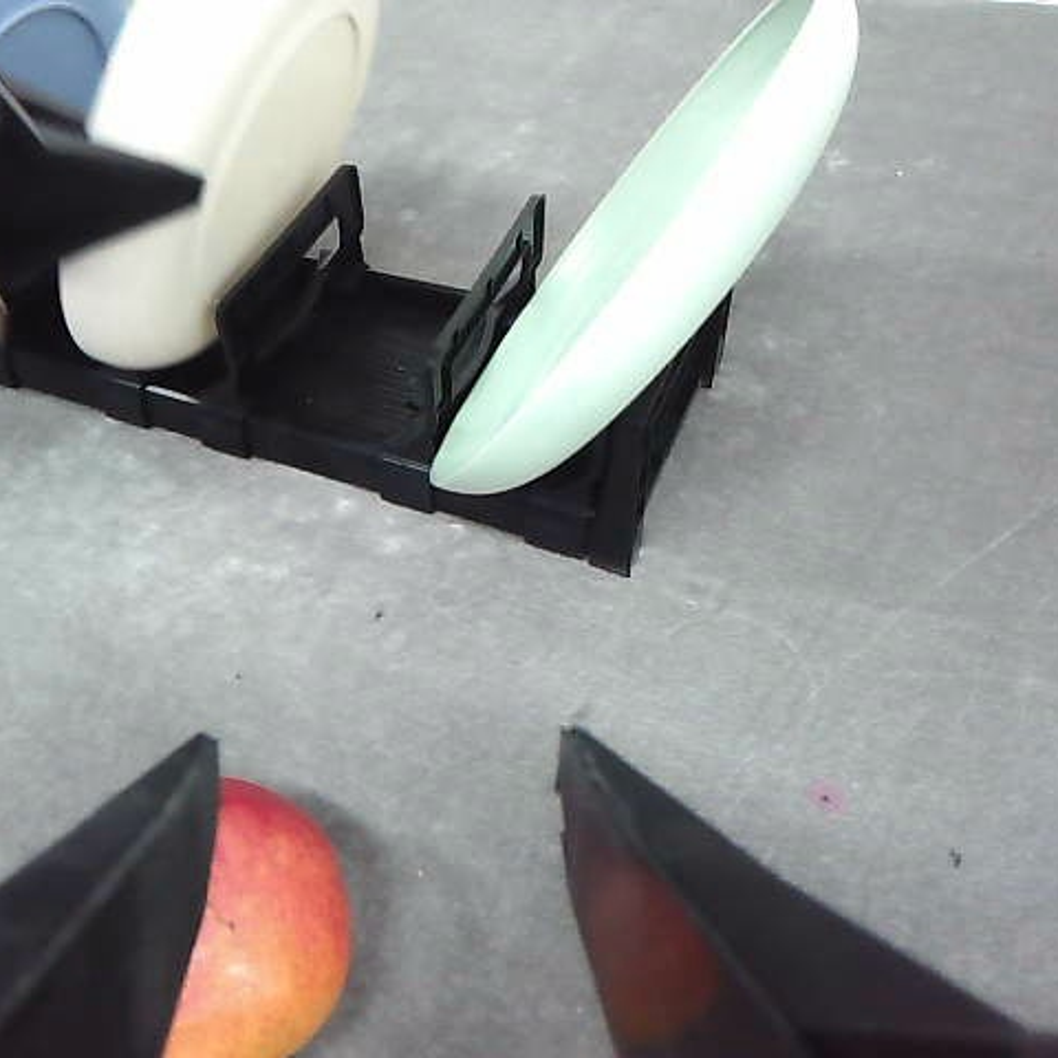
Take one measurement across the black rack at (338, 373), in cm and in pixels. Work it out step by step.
Physical size ~ 12.5 cm
Edges: (253, 454), (341, 168)
Size in the image = sqrt((341 - 253)**2 + (454 - 168)**2) = 299 px
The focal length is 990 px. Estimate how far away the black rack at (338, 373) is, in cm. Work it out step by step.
Depth = focal length * physical size / size in the image = 990 * 12.5 / 299 = 41.4 cm
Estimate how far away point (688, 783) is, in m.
0.312
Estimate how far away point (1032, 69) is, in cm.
53.1
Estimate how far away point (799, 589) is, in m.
0.351
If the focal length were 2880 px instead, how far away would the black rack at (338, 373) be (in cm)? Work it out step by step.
Depth = focal length * physical size / size in the image = 2880 * 12.5 / 299 = 120.4 cm
